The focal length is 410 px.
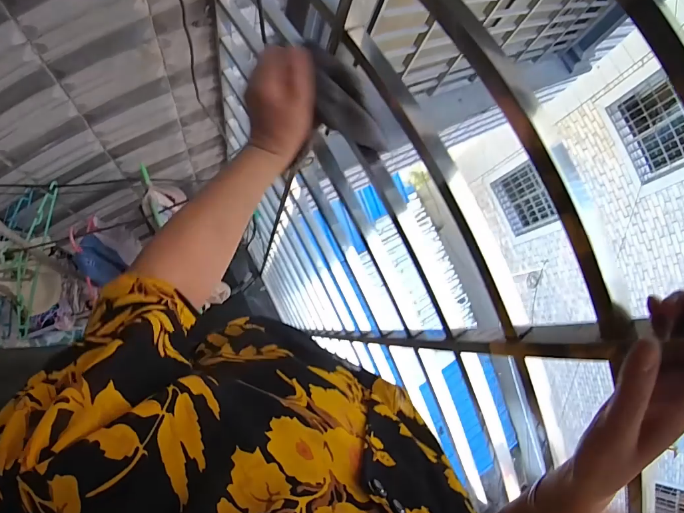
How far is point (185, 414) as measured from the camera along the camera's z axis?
0.175 metres

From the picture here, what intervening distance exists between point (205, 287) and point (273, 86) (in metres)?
0.205

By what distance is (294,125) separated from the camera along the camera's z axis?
38.6cm

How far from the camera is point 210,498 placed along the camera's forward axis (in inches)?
5.83

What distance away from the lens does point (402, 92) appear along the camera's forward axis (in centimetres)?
34.3

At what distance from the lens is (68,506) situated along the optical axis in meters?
0.108

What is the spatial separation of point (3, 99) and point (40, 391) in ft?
2.317

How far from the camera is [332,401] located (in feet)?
0.909

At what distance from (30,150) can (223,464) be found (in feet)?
2.938

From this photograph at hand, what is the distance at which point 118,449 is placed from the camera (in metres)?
0.136

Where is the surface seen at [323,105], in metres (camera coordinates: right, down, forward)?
(-0.013, -0.154, 0.400)

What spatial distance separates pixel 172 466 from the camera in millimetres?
151

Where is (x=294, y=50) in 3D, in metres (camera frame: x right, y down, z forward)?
(-0.036, -0.196, 0.356)

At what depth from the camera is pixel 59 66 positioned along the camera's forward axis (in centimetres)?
53.8

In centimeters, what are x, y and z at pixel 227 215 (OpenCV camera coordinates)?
(-10.8, -3.9, 37.7)
